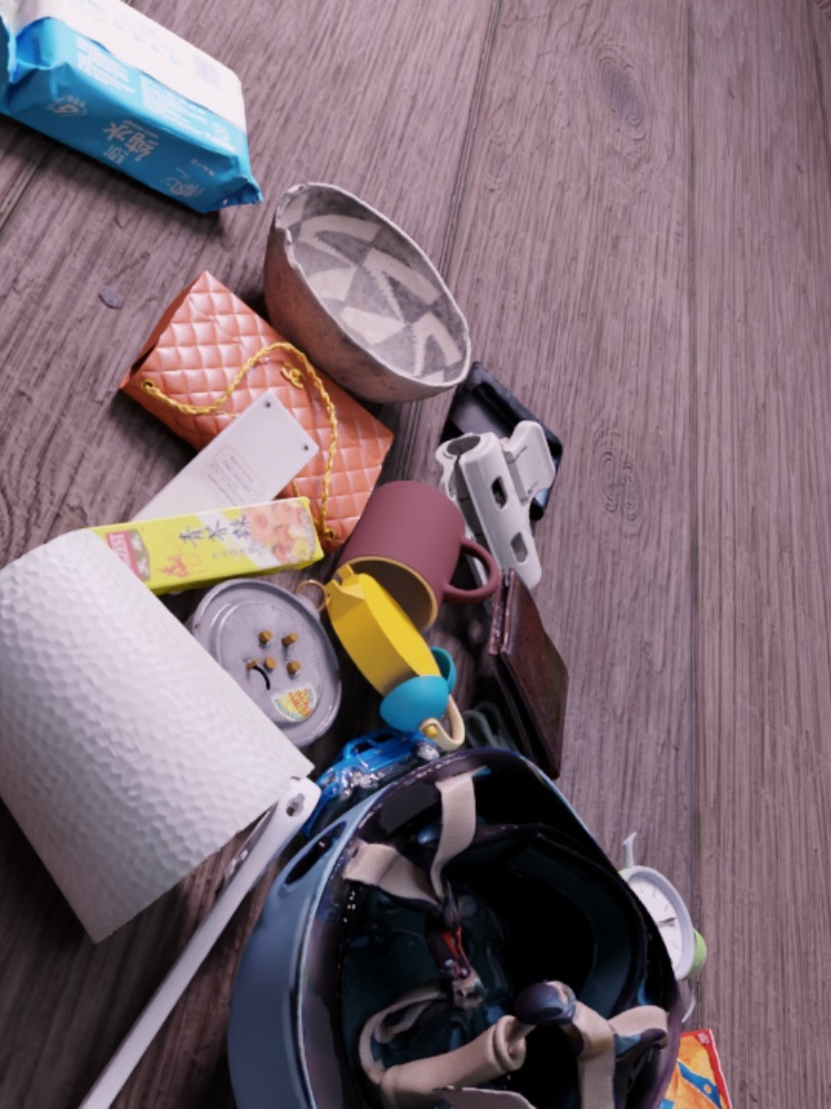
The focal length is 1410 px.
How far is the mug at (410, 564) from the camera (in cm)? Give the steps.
Edge pixels: (368, 499), (493, 596)
Actual size ≈ 10.5 cm
Size in pixels = sqrt((493 - 368)^2 + (596 - 499)^2) = 158 px
Depth = focal length * actual size / size in pixels = 1410 * 10.5 / 158 = 93.7 cm
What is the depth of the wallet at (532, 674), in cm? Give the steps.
Edge pixels: (494, 600), (560, 772)
Actual size ≈ 12.8 cm
Size in pixels = sqrt((560 - 494)^2 + (772 - 600)^2) = 184 px
Depth = focal length * actual size / size in pixels = 1410 * 12.8 / 184 = 98.1 cm
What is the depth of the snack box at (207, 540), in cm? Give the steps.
Edge pixels: (113, 553), (315, 523)
Actual size ≈ 11.8 cm
Size in pixels = sqrt((315 - 113)^2 + (553 - 523)^2) = 204 px
Depth = focal length * actual size / size in pixels = 1410 * 11.8 / 204 = 81.6 cm
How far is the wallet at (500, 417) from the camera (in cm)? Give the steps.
Edge pixels: (449, 405), (551, 493)
Actual size ≈ 10.8 cm
Size in pixels = sqrt((551 - 449)^2 + (493 - 405)^2) = 135 px
Depth = focal length * actual size / size in pixels = 1410 * 10.8 / 135 = 112.8 cm
